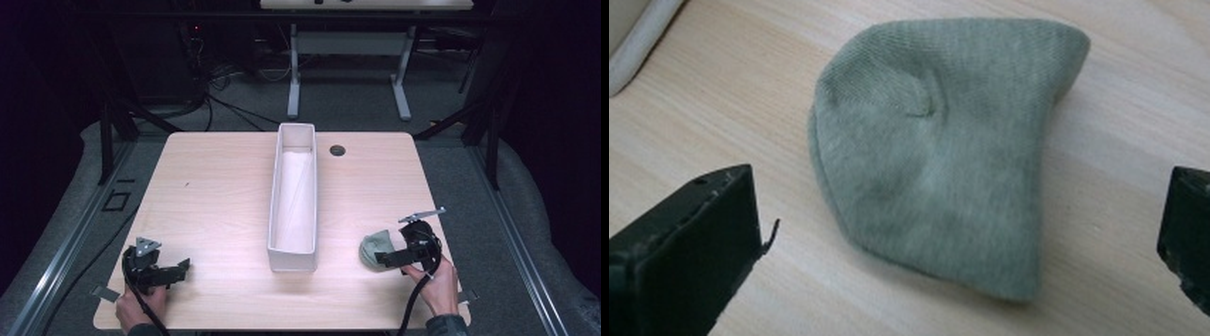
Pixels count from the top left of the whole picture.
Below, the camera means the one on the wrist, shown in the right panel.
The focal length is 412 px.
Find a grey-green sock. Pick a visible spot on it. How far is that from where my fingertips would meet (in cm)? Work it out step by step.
Where the fingertips would meet: pixel (952, 184), depth ~ 11.2 cm
Grey-green sock: pixel (942, 148), depth ~ 12.5 cm
Forward = object depth - fingertip depth = 12.5 - 11.2 = 1.3 cm
Right of the fingertips ~ -0.2 cm
Down from the fingertips ~ -1.0 cm
Straight-line distance = sqrt(forward**2 + right**2 + down**2) = sqrt(1.3**2 + (-0.2)**2 + (-1.0)**2) = 1.7 cm
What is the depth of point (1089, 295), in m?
0.131
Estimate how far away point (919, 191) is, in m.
0.124
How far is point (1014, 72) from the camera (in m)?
0.121
